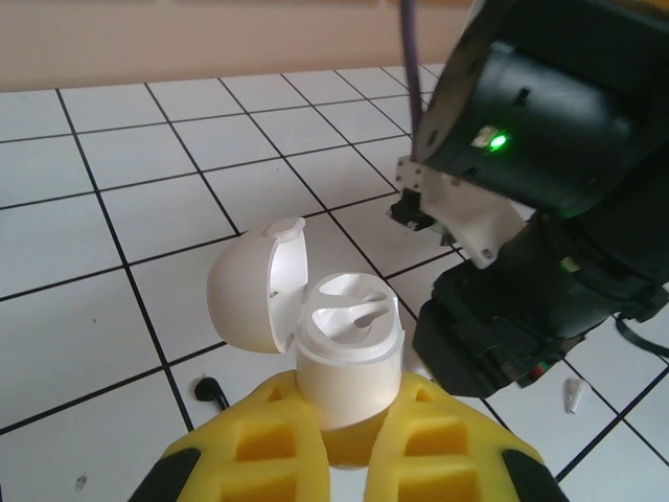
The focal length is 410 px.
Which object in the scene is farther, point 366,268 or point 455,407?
point 366,268

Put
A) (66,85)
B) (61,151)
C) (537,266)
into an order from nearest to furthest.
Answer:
(537,266)
(61,151)
(66,85)

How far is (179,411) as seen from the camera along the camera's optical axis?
0.268 metres

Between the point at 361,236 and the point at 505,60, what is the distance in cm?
30.4

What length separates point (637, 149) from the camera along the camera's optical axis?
4.99 inches

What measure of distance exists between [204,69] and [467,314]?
53.1 cm

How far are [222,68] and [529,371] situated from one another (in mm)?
567

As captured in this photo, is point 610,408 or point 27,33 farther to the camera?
point 27,33

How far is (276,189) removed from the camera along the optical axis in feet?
1.452

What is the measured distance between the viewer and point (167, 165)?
433mm

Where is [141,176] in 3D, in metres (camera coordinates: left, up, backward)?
(0.192, 0.077, -0.413)

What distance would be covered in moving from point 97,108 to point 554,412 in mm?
557

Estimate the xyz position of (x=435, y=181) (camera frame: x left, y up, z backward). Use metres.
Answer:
(-0.061, 0.043, -0.245)

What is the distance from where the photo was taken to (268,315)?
0.270ft

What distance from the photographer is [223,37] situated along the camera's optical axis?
560 millimetres

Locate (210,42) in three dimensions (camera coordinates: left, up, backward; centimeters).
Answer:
(16.5, 28.5, -55.4)

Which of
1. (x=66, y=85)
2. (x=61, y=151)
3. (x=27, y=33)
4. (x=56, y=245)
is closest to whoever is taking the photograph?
(x=56, y=245)

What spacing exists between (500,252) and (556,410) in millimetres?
193

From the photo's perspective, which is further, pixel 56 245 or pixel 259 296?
pixel 56 245

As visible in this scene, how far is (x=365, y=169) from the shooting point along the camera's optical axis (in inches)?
19.77

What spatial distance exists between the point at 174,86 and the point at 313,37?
9.12 inches

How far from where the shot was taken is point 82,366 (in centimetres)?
27.5

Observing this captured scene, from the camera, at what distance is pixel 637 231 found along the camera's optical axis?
15.0cm
